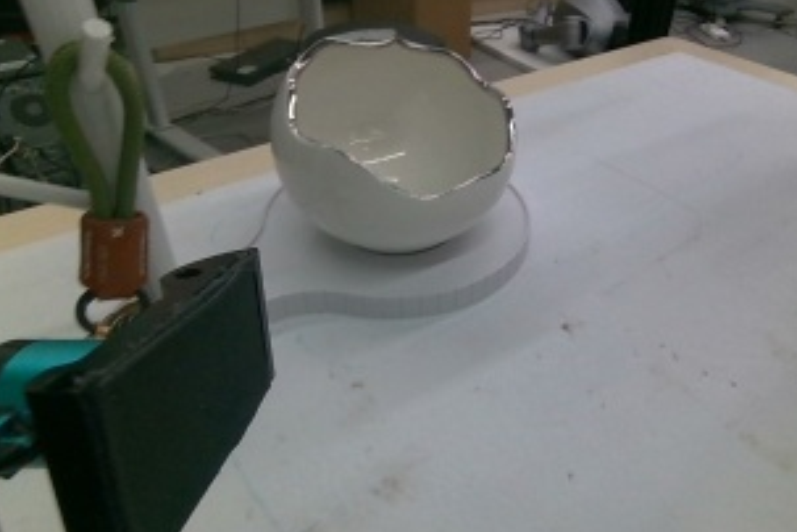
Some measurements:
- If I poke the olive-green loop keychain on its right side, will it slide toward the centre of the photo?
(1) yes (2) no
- 2
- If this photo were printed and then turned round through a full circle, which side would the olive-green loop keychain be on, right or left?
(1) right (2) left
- 2
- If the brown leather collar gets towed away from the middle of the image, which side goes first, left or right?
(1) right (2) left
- 2
